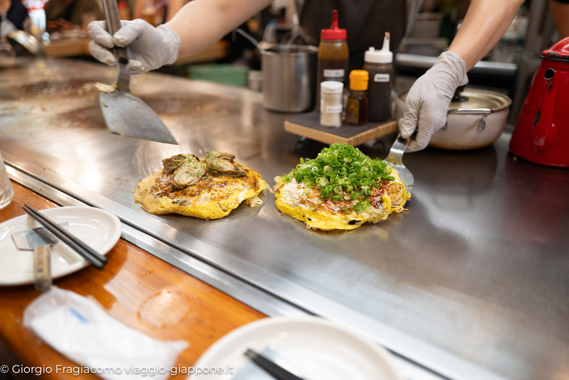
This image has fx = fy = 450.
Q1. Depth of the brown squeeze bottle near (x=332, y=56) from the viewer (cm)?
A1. 101.6 centimetres

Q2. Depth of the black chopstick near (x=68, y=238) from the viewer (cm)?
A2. 61.5 centimetres

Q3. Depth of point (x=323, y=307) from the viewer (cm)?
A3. 56.2 centimetres

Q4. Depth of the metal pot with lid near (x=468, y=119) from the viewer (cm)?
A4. 89.8 centimetres

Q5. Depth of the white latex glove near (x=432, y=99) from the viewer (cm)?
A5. 83.7 centimetres

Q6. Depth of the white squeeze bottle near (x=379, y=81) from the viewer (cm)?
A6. 93.8 centimetres

